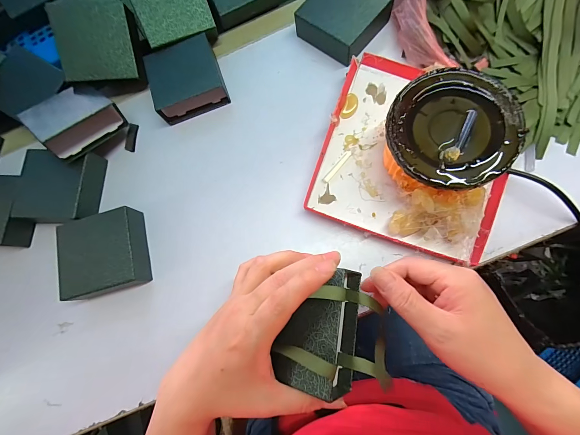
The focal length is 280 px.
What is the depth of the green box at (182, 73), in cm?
38.5
